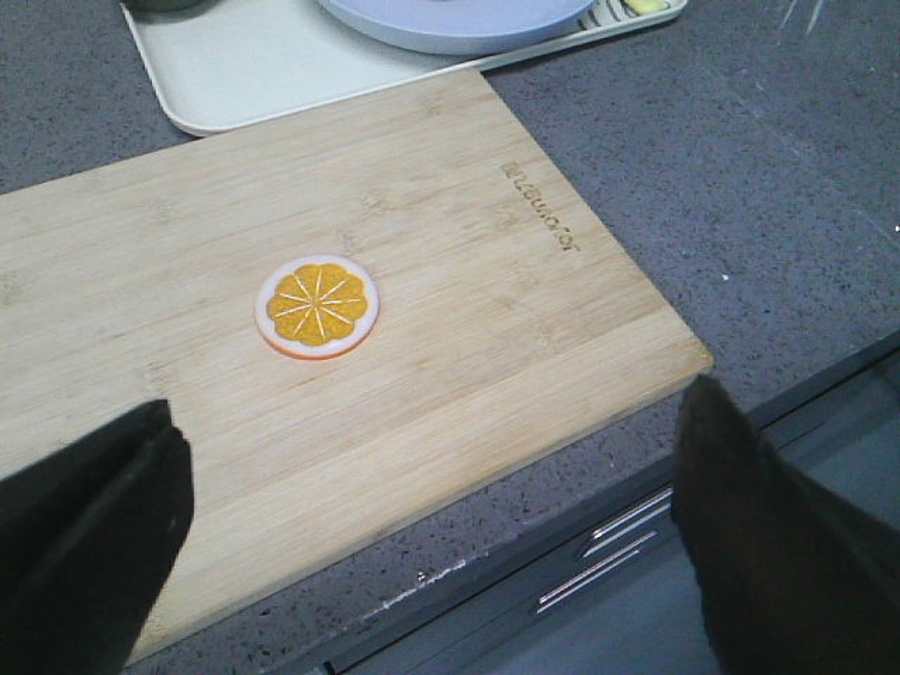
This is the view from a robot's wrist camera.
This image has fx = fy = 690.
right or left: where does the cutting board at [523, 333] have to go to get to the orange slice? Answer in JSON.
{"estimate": "left"}
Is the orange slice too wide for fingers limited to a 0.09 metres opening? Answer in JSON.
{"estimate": false}
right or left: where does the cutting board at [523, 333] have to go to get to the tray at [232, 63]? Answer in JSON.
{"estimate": "left"}
